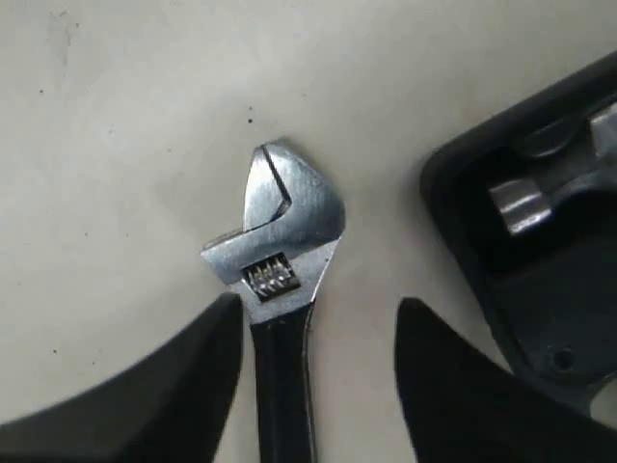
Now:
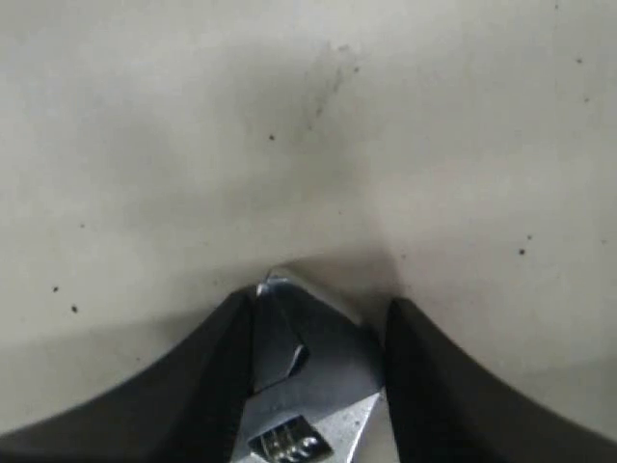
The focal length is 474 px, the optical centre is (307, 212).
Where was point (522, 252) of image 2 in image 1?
[248, 118]
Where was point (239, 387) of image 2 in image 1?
on the gripper
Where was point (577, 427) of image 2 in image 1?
on the gripper
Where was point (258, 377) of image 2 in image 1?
moved
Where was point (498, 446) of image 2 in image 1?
on the gripper
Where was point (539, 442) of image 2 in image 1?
on the gripper
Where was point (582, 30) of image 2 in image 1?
out of view
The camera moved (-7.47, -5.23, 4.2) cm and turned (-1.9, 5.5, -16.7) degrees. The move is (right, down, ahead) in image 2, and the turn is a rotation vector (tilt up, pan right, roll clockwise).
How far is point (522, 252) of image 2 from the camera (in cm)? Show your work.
Match in image 1: (248, 118)
Lens distortion: small
Without the rotation = (248, 118) rotated by (1.9, -5.5, 16.7) degrees = (234, 80)
Parallax in x = 234 - 522 = -288 px
Pixels from centre = 234 - 307 = -73 px
Depth = (focal length * move right - pixels from centre * move ahead) / parallax = (474 * (-7.47) - (-73) * 4.2) / (-288) = (-3540.78 - (-306.6)) / (-288) = -3234.18 / (-288) = 11.2 cm
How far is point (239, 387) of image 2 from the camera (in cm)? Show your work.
Match in image 1: it moves with the camera, so can't triangulate
Estimated depth: about 10.2 cm
